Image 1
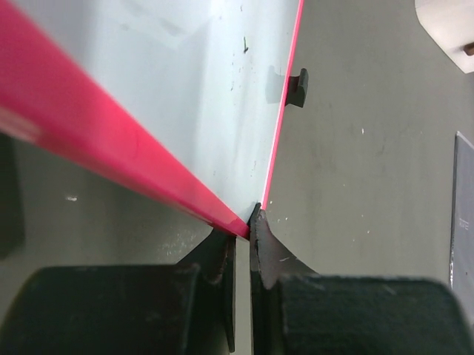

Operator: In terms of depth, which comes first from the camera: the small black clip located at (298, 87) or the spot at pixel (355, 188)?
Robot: Out of the small black clip located at (298, 87) and the spot at pixel (355, 188), closest to the camera is the small black clip located at (298, 87).
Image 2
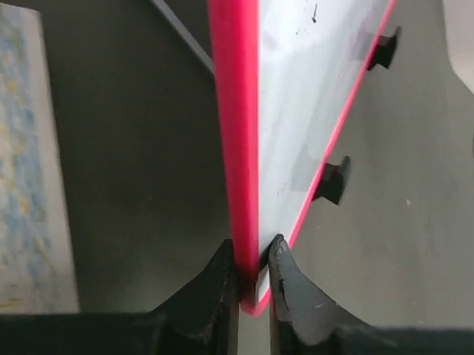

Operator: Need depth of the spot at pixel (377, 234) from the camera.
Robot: The spot at pixel (377, 234) is at a depth of 29.4 centimeters.
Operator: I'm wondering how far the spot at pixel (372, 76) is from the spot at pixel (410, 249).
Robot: In the real scene, the spot at pixel (410, 249) and the spot at pixel (372, 76) are separated by 15.5 centimeters, point to point.
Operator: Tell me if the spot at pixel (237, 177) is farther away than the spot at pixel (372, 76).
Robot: No
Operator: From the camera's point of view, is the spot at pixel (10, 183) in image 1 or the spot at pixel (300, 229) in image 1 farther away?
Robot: Between the spot at pixel (300, 229) in image 1 and the spot at pixel (10, 183) in image 1, the more distant from the lens is the spot at pixel (300, 229) in image 1.
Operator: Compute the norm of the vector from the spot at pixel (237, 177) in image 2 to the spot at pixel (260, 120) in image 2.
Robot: The segment joining the spot at pixel (237, 177) in image 2 and the spot at pixel (260, 120) in image 2 has a length of 1.4 centimeters.
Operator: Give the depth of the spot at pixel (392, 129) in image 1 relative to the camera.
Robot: In camera coordinates, the spot at pixel (392, 129) in image 1 has a depth of 34.9 centimeters.
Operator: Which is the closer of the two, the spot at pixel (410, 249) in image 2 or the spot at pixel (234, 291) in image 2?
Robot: Looking at the spot at pixel (410, 249) in image 2 and the spot at pixel (234, 291) in image 2, the camera sits closer to the spot at pixel (234, 291) in image 2.
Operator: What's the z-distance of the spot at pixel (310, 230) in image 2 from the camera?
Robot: The estimated depth of the spot at pixel (310, 230) in image 2 from the camera is 23.7 centimeters.
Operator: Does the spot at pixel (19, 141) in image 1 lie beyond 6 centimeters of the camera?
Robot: Yes
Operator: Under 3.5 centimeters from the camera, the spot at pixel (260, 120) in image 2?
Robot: No
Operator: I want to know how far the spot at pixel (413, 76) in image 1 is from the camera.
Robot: Measured from the camera, the spot at pixel (413, 76) in image 1 is 39.7 centimeters away.
